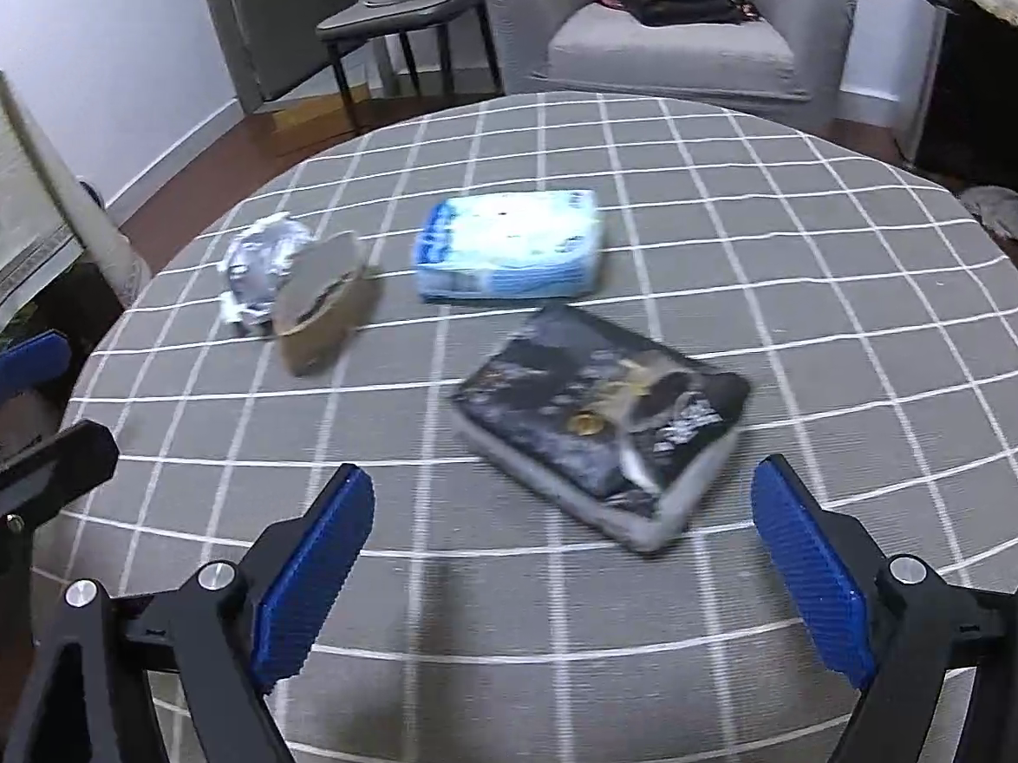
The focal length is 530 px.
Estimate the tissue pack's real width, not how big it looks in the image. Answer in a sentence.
Measured across, the tissue pack comes to 3.1 inches.

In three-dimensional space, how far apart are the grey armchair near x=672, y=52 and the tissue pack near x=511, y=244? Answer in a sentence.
Taking depth into account, the grey armchair and the tissue pack are 33.8 inches apart.

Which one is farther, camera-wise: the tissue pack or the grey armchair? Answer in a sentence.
Depth comparison of the tissue pack and the grey armchair: the farther is the grey armchair.

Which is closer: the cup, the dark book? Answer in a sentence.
Weighing the cup against the dark book for camera distance, the nearer is the dark book.

